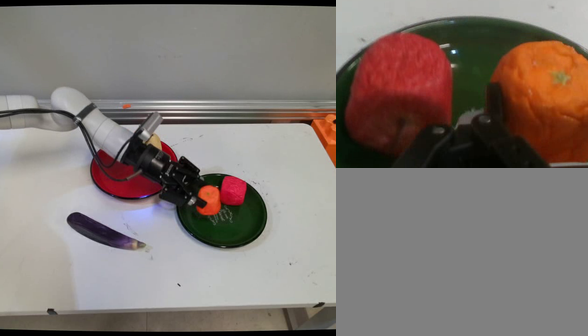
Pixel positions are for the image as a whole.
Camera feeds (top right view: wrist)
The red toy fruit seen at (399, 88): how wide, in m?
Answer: I'd put it at 0.064 metres.
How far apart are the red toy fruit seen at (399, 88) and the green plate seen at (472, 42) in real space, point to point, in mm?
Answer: Approximately 122 millimetres.
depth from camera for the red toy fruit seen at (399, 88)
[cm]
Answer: 23.4 centimetres or so.
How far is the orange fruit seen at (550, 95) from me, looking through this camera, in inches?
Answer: Around 6.5 inches.
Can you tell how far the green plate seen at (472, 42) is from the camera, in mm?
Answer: Approximately 347 millimetres.
